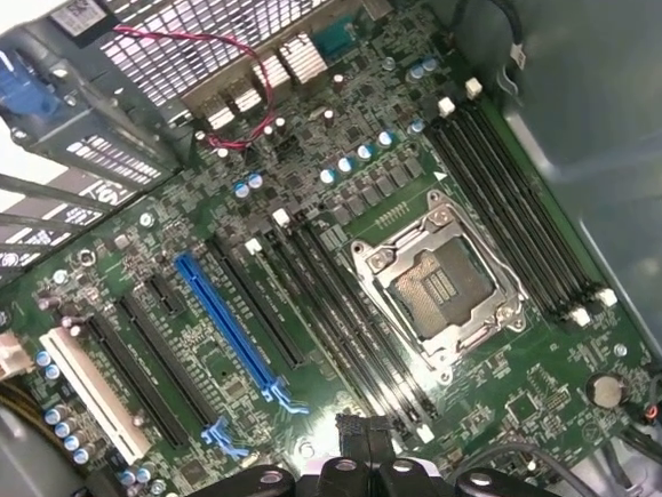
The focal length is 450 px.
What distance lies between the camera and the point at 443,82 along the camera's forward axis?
0.28 m

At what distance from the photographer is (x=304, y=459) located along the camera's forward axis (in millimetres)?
268

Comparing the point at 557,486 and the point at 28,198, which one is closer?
the point at 28,198

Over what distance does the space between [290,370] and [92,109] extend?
0.17 m

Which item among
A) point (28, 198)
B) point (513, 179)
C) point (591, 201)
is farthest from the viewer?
point (513, 179)

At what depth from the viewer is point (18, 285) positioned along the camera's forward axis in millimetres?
264

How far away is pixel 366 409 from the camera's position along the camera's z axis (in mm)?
268

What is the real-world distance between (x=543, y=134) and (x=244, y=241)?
18.8 centimetres

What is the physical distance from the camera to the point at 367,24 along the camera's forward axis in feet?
0.86

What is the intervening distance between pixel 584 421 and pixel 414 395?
114mm

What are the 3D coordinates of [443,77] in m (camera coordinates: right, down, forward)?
(0.070, -0.106, 0.280)

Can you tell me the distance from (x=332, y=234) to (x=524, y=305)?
128 millimetres

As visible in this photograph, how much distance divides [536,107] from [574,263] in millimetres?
99

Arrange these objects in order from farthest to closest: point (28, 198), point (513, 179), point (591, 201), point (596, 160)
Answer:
point (513, 179) > point (591, 201) > point (596, 160) > point (28, 198)

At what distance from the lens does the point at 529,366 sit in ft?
0.91

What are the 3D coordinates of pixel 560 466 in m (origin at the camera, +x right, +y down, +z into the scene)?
(0.128, 0.122, 0.242)

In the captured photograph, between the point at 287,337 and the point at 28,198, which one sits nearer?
the point at 28,198

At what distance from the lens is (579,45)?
20.1 centimetres

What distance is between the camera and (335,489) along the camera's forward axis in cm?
9.4

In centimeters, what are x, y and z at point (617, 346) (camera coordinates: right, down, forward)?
(18.5, 6.3, 28.1)

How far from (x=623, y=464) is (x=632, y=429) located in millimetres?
30

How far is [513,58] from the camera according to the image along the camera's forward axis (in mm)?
244

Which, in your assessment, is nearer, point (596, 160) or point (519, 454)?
point (596, 160)
